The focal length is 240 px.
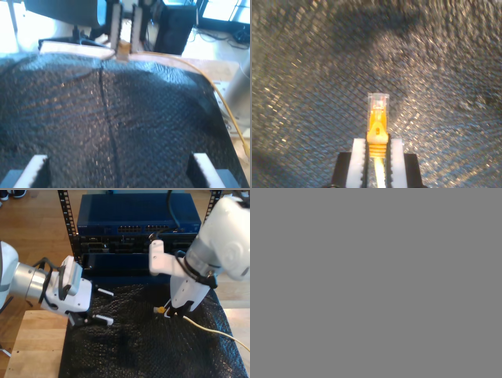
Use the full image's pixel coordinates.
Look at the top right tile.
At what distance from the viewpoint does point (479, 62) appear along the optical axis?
345mm

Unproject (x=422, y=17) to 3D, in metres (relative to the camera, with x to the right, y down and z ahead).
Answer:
(0.060, -0.108, 0.340)

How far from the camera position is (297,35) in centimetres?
34.6

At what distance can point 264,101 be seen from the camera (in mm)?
359

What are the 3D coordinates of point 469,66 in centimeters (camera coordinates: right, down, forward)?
(13.0, -3.8, 34.6)

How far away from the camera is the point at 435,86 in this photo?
0.350 m

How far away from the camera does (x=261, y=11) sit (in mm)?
344

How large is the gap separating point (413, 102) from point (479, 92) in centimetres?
9.7

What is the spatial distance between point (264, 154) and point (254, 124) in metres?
0.048

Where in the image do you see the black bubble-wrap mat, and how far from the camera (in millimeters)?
[310, 78], 352 millimeters

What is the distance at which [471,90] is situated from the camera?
13.79 inches

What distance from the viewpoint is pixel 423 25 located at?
1.118 feet

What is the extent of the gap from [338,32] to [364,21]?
0.041 metres

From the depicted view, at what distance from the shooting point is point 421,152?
0.360m

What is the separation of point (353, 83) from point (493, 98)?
0.680 feet

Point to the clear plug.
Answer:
(379,102)
